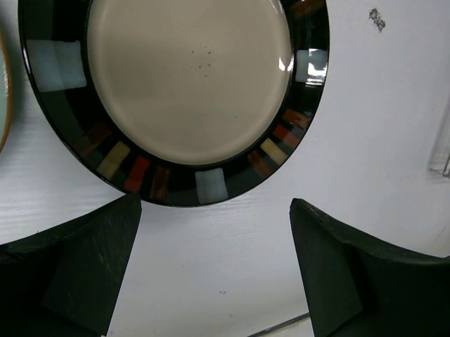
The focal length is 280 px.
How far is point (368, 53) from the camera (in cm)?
29.7
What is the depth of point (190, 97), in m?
0.212
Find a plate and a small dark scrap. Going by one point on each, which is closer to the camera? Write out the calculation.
Plate: pixel (200, 154), depth ≈ 22.8 cm
Small dark scrap: pixel (374, 15), depth ≈ 28.5 cm
Depths: 22.8 < 28.5
Answer: plate
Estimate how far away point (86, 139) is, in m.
0.174
